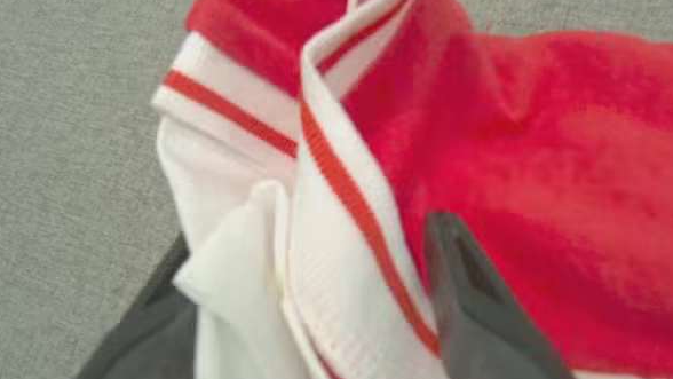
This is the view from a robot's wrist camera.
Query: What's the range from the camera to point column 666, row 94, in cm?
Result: Its depth is about 13.0 centimetres.
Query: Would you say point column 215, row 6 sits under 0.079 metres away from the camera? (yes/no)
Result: no
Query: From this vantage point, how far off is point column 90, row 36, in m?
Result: About 0.215 metres.
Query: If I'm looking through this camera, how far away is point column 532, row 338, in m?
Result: It's about 0.080 metres away.
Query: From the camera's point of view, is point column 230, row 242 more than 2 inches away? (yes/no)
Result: yes
